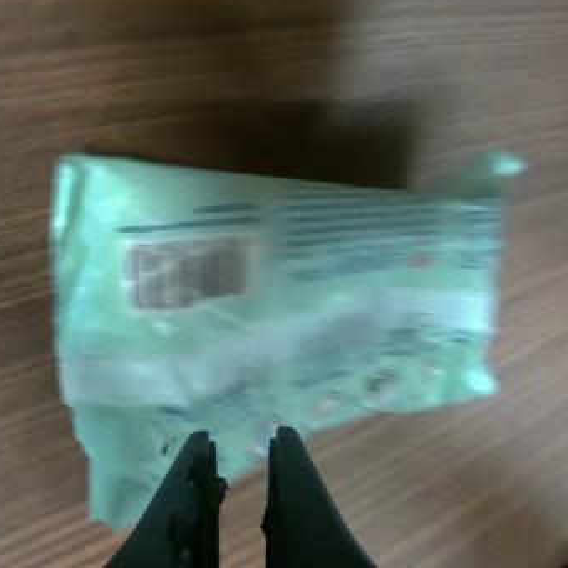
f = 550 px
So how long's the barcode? About 0.025 m
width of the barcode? About 0.013 m
